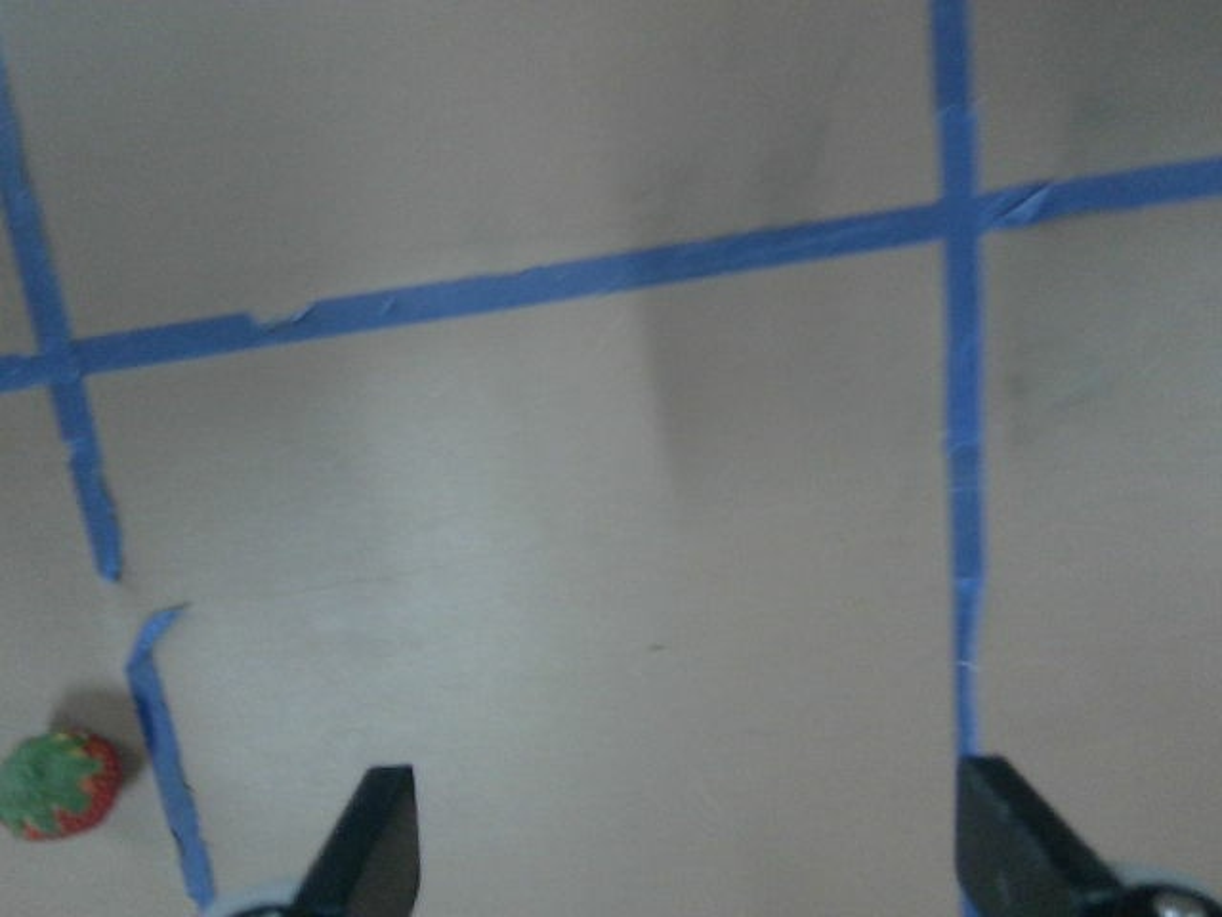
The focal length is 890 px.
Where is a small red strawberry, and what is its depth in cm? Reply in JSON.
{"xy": [62, 778], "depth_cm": 24.1}
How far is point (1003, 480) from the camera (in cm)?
25.1
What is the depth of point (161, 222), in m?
0.231
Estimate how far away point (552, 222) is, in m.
0.232
